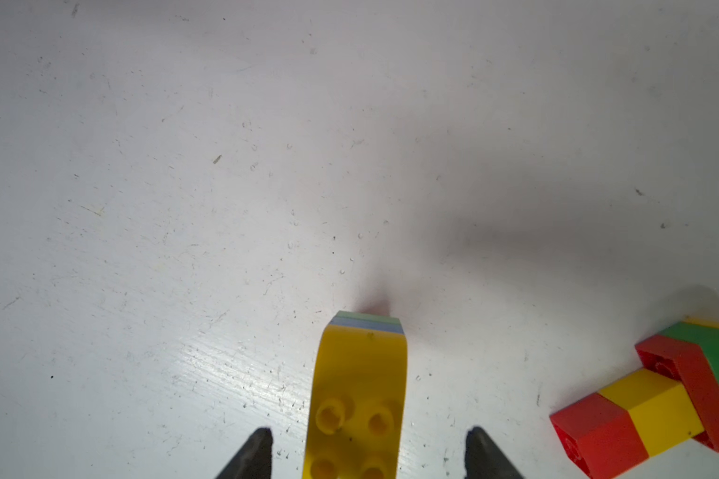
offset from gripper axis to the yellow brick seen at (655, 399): 7.2 inches right and 3.0 inches down.
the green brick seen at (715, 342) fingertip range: 9.7 inches.
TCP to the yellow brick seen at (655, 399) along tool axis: 3.4 inches.
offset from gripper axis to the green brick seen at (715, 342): 8.7 inches right and 1.8 inches down.
